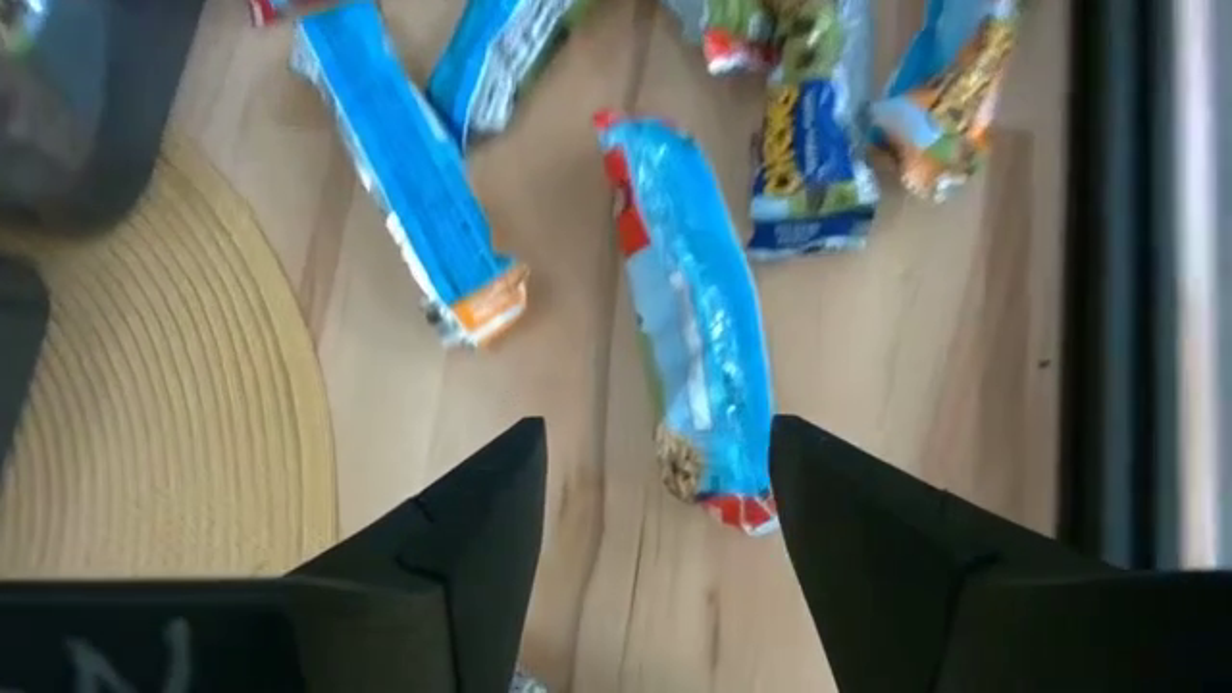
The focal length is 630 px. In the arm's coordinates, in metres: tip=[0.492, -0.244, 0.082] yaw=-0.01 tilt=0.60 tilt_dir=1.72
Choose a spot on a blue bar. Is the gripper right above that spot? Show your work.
Blue bar: at (692, 393)
Going straight down, the gripper lands at: (676, 463)
Gap right in the picture ~ 0.005 m
Gap up in the picture ~ 0.018 m
Picture right, in the arm's axes = (cos(yaw), sin(yaw)) = (cos(-0.01), sin(-0.01)) = (1.000, -0.010)
Picture up, in the arm's axes = (-sin(yaw), cos(yaw)) = (0.010, 1.000)
Move = gap right * picture right + gap up * picture up = 0.005 * (1.000, -0.010) + 0.018 * (0.010, 1.000) = (0.005, 0.018) m
Goal = tip + move = (0.492, -0.244) + (0.005, 0.018) = (0.497, -0.226) m
Distance to move = sqrt(0.005**2 + 0.018**2) = 0.019 m
Lined up (within 0.02 m)? 0.019 < 0.02, so yes
